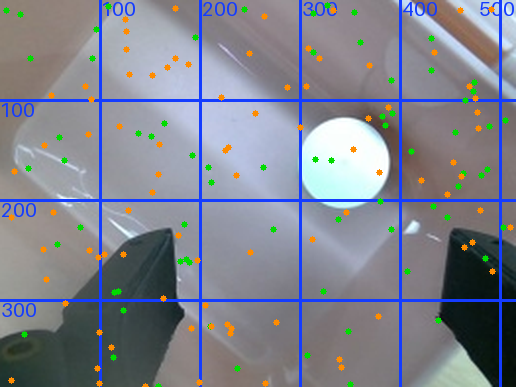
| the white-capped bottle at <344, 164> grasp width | 4.0 centimeters |
